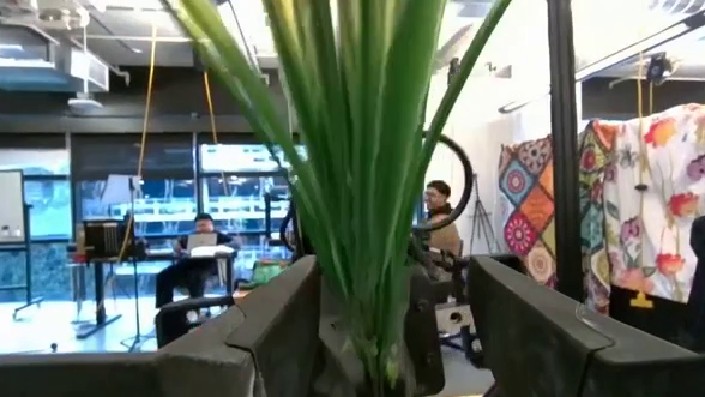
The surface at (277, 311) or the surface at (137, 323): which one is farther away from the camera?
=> The surface at (137, 323)
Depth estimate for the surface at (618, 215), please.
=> 2.44 m
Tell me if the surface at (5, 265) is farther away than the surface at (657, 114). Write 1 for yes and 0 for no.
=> 1
